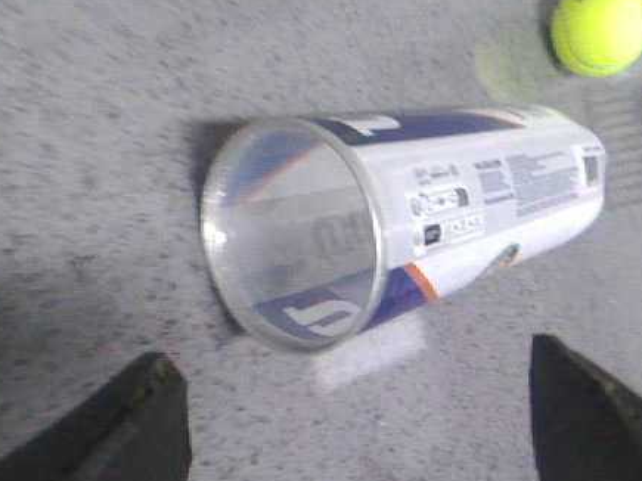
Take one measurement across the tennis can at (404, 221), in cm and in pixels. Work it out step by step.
Real span ≈ 6.4 cm
Edges: (399, 114), (409, 308)
Apparent span = √((409 - 399)² + (308 - 114)²) = 194 px
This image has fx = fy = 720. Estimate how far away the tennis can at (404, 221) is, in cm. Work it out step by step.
Depth = focal length × real span / apparent span = 720 × 6.4 / 194 = 23.8 cm
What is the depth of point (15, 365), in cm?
19.0
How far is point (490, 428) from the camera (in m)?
0.362
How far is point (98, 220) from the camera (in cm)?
21.6
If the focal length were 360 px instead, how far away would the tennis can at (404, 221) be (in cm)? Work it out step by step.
Depth = focal length × real span / apparent span = 360 × 6.4 / 194 = 11.9 cm
